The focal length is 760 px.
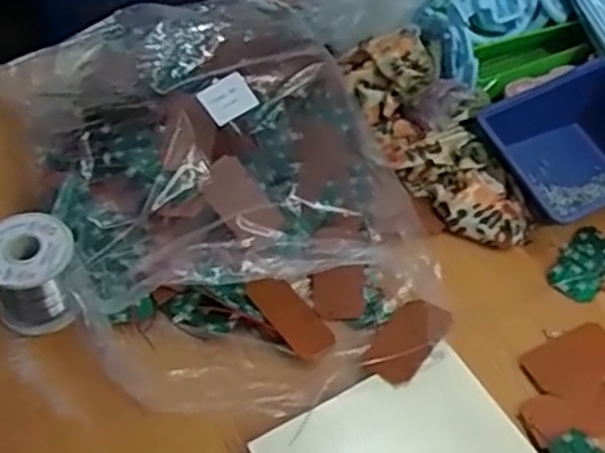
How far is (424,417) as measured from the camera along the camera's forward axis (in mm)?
500

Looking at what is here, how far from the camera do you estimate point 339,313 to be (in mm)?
570

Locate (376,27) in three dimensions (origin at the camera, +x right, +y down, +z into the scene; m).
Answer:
(0.066, -0.179, 0.676)

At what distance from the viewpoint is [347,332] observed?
55.7 centimetres

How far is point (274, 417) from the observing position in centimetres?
49.6

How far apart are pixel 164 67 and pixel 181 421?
273 mm

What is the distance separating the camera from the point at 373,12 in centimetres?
66.5

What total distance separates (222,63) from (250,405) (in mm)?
262

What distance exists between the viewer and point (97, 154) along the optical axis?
58.6 centimetres

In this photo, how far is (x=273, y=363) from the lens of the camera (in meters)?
0.533

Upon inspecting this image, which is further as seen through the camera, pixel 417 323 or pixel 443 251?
pixel 443 251

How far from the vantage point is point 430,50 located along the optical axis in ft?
2.118

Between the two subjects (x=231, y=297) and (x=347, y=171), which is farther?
(x=347, y=171)

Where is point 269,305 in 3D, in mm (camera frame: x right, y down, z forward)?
(-25, 59, 563)

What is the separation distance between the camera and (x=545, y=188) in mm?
645

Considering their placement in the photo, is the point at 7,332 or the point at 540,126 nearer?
the point at 7,332

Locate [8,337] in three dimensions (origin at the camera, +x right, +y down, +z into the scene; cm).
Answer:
(-20.8, 7.9, 53.2)

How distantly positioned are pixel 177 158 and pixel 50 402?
19.2 cm

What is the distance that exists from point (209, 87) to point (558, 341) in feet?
1.047

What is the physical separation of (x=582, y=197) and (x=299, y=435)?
1.079 ft

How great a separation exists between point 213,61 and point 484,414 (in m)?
0.329

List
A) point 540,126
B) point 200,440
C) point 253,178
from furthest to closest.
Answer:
point 540,126 → point 253,178 → point 200,440

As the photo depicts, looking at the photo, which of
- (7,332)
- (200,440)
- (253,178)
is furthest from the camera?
(253,178)
